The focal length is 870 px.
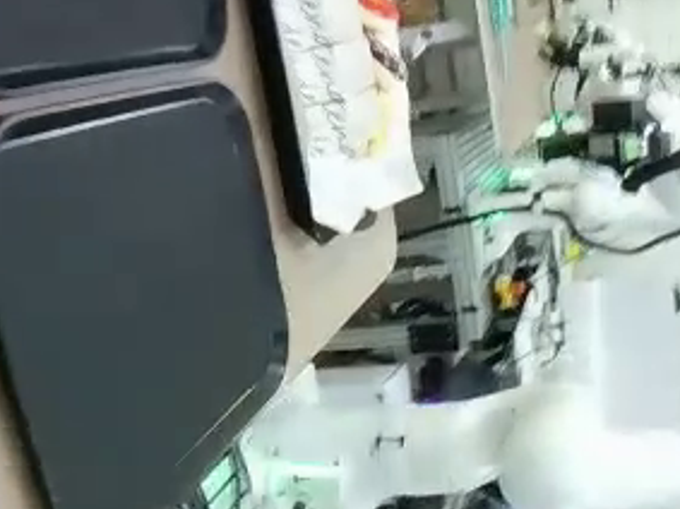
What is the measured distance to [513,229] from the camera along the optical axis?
267.2 centimetres

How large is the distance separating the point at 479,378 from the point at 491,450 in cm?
166.1

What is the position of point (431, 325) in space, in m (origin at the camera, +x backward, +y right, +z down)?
(-2.706, 0.284, 0.221)

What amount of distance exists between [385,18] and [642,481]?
58.8cm

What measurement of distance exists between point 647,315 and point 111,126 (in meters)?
2.446

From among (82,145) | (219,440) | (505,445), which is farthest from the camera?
(505,445)

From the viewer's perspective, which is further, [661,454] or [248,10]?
[661,454]

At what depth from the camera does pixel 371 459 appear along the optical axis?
103.5cm

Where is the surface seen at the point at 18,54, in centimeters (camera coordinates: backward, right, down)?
(-46.0, -18.2, -11.3)

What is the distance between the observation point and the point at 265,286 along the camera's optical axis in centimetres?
73.1

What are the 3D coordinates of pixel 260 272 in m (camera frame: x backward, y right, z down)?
(-0.728, -0.067, 0.015)

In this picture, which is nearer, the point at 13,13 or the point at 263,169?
the point at 13,13

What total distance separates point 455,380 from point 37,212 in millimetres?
2282

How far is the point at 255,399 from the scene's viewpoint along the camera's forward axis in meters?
0.691

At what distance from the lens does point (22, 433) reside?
431 millimetres

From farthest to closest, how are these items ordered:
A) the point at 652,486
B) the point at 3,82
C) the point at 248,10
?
the point at 652,486, the point at 248,10, the point at 3,82

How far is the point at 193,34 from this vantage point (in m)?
0.655

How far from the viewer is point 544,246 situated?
2.852 metres

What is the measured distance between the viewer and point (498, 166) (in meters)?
2.659

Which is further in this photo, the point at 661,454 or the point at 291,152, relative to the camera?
the point at 661,454

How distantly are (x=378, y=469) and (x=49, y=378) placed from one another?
64.5 centimetres

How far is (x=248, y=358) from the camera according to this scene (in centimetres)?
68.7

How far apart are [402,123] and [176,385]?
0.511 meters
